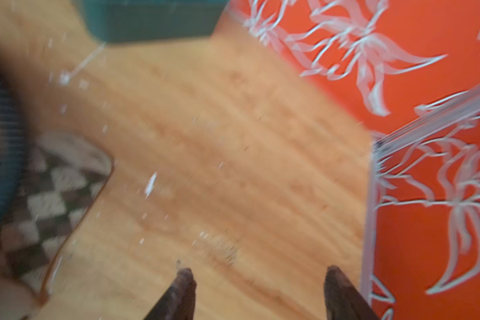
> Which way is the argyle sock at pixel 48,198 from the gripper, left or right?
I'm going with left.
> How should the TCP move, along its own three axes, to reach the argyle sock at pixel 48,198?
You'd move 22.7 cm left, 6.7 cm down and 13.7 cm forward.
